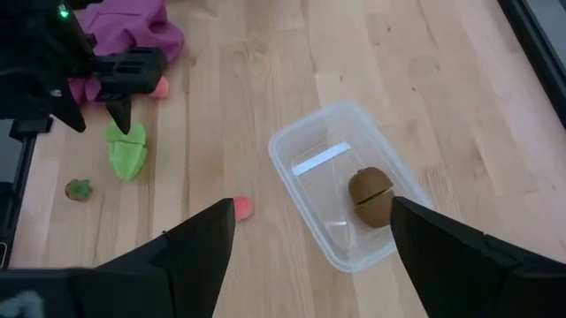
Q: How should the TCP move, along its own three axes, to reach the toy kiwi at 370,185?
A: Right 8.2 cm, down 7.8 cm, forward 18.5 cm
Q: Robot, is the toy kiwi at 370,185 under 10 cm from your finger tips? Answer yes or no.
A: No
